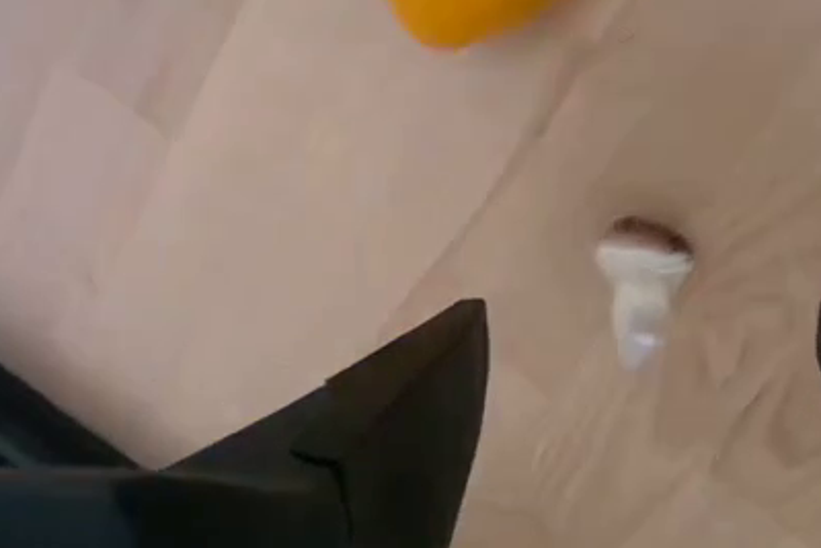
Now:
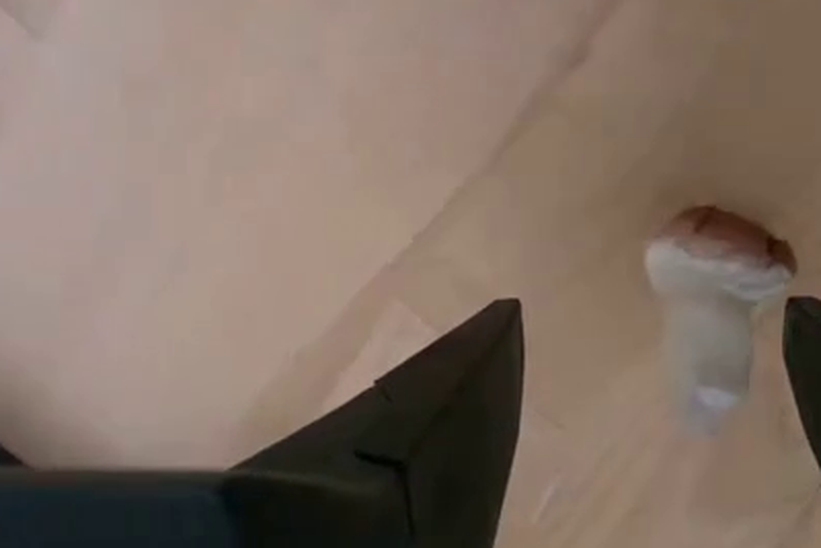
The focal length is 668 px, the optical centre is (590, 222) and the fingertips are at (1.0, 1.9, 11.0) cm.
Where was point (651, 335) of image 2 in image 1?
[605, 311]
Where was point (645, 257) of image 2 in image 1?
[596, 254]
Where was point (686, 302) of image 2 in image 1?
[623, 281]
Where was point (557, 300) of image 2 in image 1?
[538, 292]
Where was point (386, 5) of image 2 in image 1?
[413, 104]
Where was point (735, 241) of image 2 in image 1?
[647, 236]
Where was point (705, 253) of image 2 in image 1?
[628, 246]
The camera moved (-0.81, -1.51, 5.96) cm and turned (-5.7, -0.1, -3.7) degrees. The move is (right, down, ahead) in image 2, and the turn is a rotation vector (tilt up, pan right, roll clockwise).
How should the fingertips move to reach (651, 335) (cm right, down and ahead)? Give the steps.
Match in image 1: (605, 311)
Lens distortion: small
With the camera's turn undone = (605, 311) rotated by (5.7, 0.1, 3.7) degrees = (602, 245)
Parallax in y = 245 - 335 = -90 px
Pixels from centre = 245 - 222 = 23 px
Depth = (focal length · move down - pixels from centre · move ahead) / parallax = (668 · (-1.51) - 23 · 5.96) / (-90) = (-1008.68 - 137.08) / (-90) = -1145.76 / (-90) = 12.7 cm
Right of the camera = (x - centre x) · depth / focal length = (651 - 590) · 12.7 / 668 = 1.2 cm
Down from the camera = (y - centre y) · depth / focal length = (335 - 222) · 12.7 / 668 = 2.1 cm
Offset = (right, down, depth) - fingertips = (1.2, 2.1, 12.7) - (1.0, 1.9, 11.0) = (0.2, 0.2, 1.7) cm
Would closing now pinch that exact spot? no
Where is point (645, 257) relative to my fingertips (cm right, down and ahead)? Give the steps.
Match in image 1: (596, 254)
Lens distortion: small
With the camera's turn undone = (596, 254) rotated by (5.7, 0.1, 3.7) degrees = (597, 188)
Parallax in y = 188 - 257 = -69 px
Pixels from centre = 188 - 222 = -34 px
Depth = (focal length · move down - pixels from centre · move ahead) / parallax = (668 · (-1.51) - (-34) · 5.96) / (-69) = (-1008.68 - (-202.64)) / (-69) = -806.04 / (-69) = 11.7 cm
Right of the camera = (x - centre x) · depth / focal length = (645 - 590) · 11.7 / 668 = 1.0 cm
Down from the camera = (y - centre y) · depth / focal length = (257 - 222) · 11.7 / 668 = 0.6 cm
Offset = (right, down, depth) - fingertips = (1.0, 0.6, 11.7) - (1.0, 1.9, 11.0) = (0.0, -1.3, 0.7) cm
Would closing now pinch that exact spot? maybe
